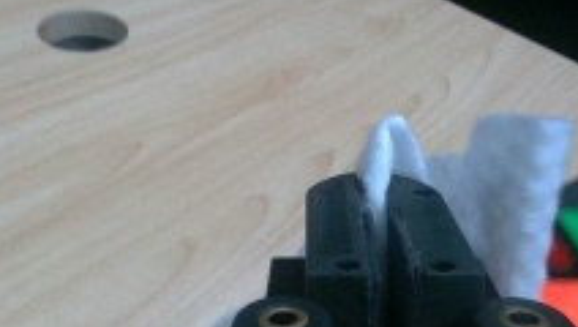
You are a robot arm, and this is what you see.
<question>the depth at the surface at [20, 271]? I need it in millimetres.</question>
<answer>219 mm</answer>
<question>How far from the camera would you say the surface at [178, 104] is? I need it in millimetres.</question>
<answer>311 mm</answer>
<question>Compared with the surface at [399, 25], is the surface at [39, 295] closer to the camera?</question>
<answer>Yes</answer>
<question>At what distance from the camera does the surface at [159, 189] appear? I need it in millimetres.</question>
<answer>261 mm</answer>
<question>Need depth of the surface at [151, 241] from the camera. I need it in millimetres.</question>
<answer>238 mm</answer>
